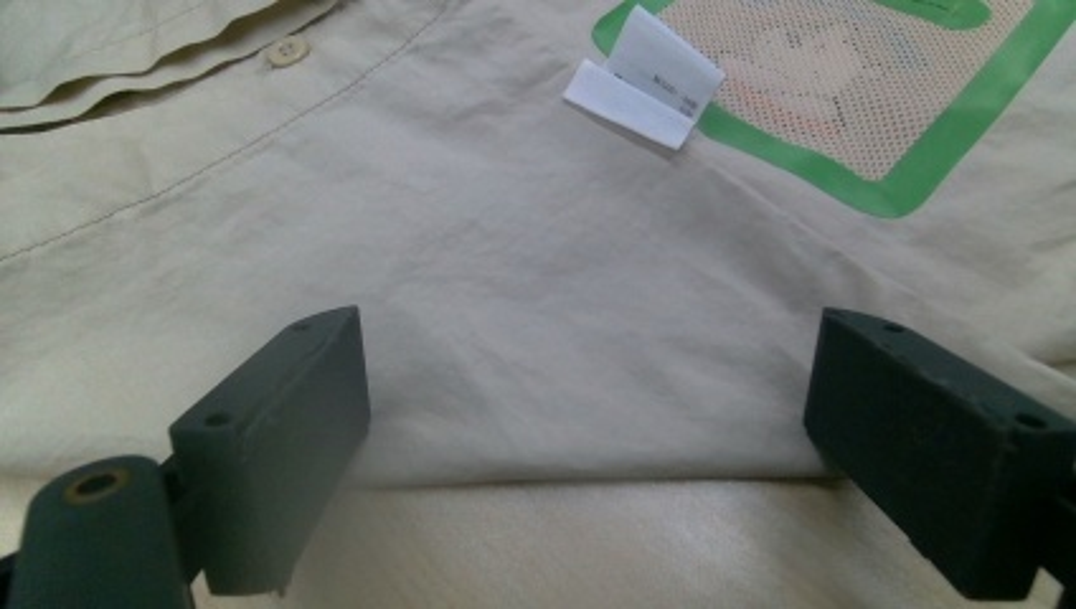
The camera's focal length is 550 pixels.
<question>What is the depth value of the small white tag at pixel (656, 82)? Measure in mm. No need to be exact. Don't use digits.</question>
<answer>One hundred twenty-three millimetres</answer>
<question>To grasp the small white tag at pixel (656, 82), what opening width is needed? Measure in mm. No need to be exact. Don't use digits.</question>
<answer>Twenty-five millimetres</answer>
